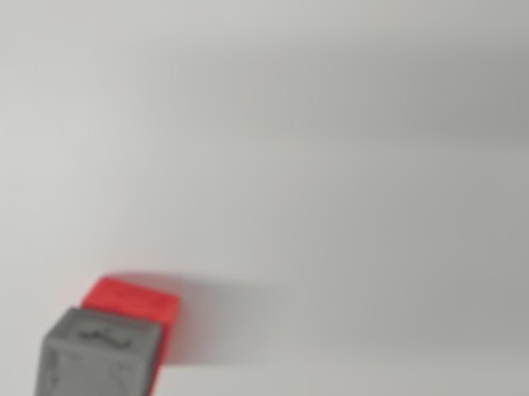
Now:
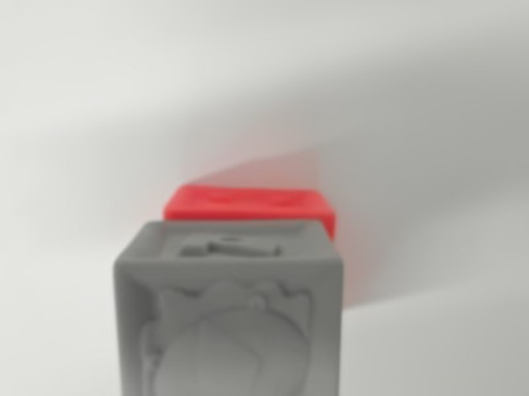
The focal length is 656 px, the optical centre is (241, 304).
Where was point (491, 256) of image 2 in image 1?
[271, 354]
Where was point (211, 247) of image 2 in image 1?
[95, 334]
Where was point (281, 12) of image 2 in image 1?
[176, 198]
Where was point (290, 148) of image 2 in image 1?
[168, 270]
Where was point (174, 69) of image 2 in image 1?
[110, 213]
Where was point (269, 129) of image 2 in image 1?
[158, 256]
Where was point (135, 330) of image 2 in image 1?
[47, 369]
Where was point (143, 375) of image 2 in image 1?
[46, 390]
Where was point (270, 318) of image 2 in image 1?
[111, 377]
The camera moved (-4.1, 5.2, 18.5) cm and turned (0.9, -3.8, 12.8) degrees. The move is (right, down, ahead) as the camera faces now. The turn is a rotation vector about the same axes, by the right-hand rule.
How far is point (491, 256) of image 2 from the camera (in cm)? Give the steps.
In image 1: (271, 354)
Lens distortion: small
Corrected for the turn = (271, 354) rotated by (-0.9, 3.8, -12.8) degrees = (326, 352)
Parallax in x = 326 - 491 = -165 px
Pixels from centre = 326 - 241 = 85 px
Depth = (focal length × move right - pixels from centre × move ahead) / parallax = (656 × (-4.1) - 85 × 18.5) / (-165) = (-2689.6 - 1572.5) / (-165) = -4262.1 / (-165) = 25.8 cm
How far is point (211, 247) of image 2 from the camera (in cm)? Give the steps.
In image 1: (95, 334)
Lens distortion: small
Corrected for the turn = (95, 334) rotated by (-0.9, 3.8, -12.8) degrees = (151, 370)
Parallax in y = 370 - 247 = 123 px
Pixels from centre = 370 - 304 = 66 px
Depth = (focal length × move down - pixels from centre × move ahead) / parallax = (656 × 5.2 - 66 × 18.5) / 123 = (3411.2 - 1221) / 123 = 2190.2 / 123 = 17.8 cm
